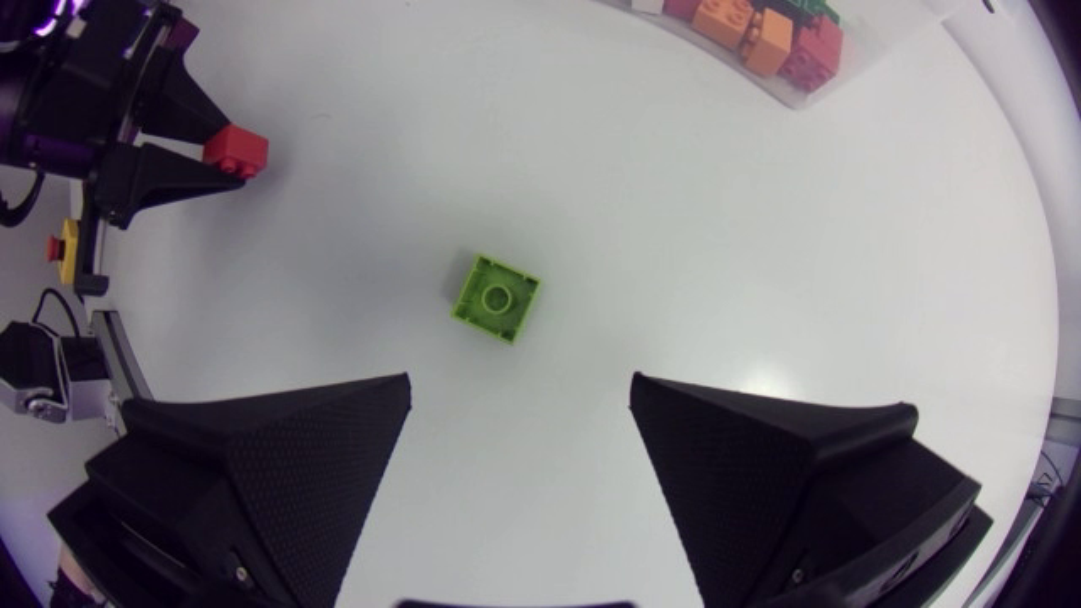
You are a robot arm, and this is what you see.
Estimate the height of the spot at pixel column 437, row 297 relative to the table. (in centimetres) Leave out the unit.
0.0
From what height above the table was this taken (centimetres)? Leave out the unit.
18.7
